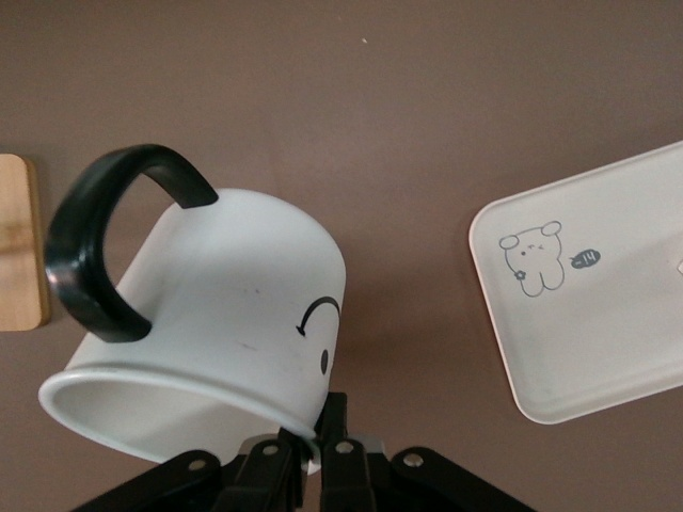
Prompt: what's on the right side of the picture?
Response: a white rectangular tray

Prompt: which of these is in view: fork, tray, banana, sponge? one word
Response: Tray

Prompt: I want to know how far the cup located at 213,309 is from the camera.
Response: About 12.2cm

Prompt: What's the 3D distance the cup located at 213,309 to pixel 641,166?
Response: About 41.2cm

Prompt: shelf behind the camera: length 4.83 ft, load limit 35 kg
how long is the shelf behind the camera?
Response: The shelf is 4.83 ft long.

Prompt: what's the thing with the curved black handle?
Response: It's a white mug with a simple face drawn on it.

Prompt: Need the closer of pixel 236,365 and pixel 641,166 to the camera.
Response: Pixel 236,365

